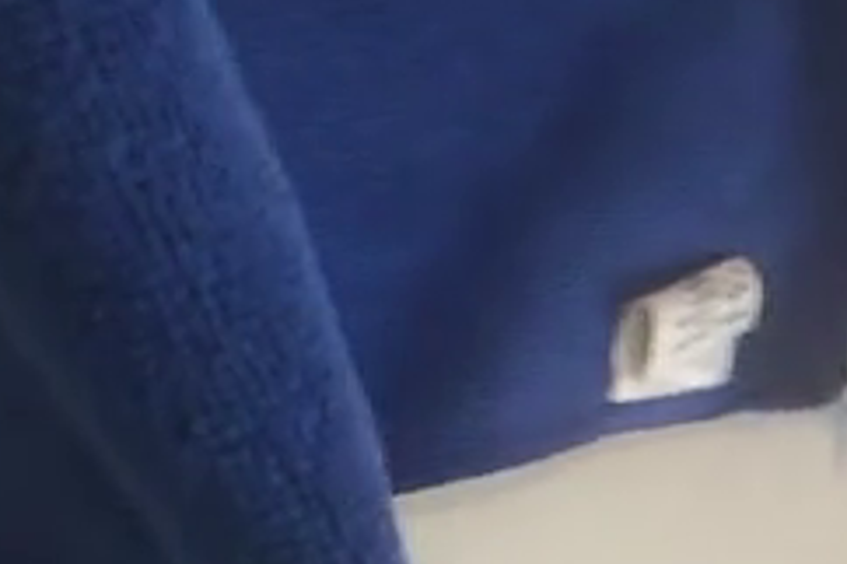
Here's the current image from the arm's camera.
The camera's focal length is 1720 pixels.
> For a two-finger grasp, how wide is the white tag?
1.8 centimeters or so.
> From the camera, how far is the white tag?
The depth is 27.8 centimeters.
